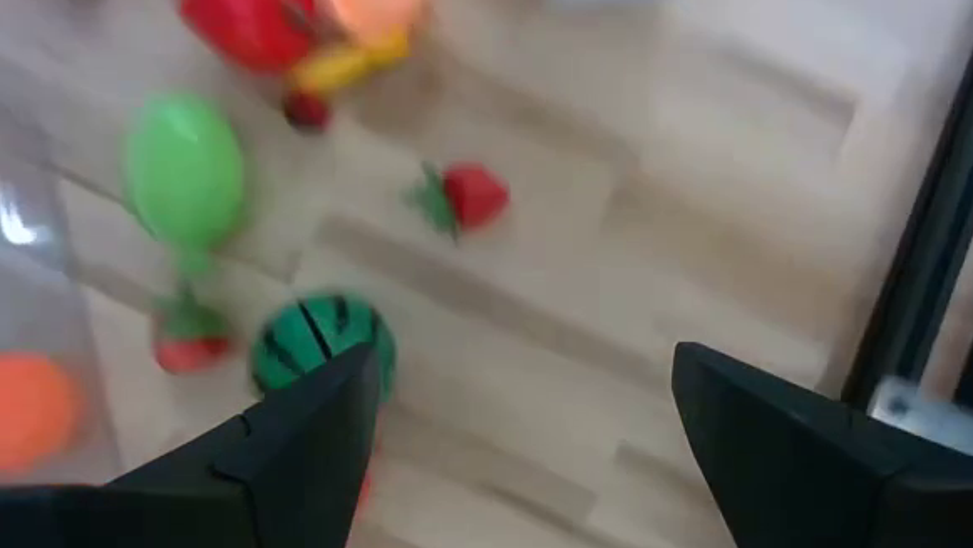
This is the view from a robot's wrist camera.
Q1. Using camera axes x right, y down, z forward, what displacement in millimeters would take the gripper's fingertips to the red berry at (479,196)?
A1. [-15, -53, 150]

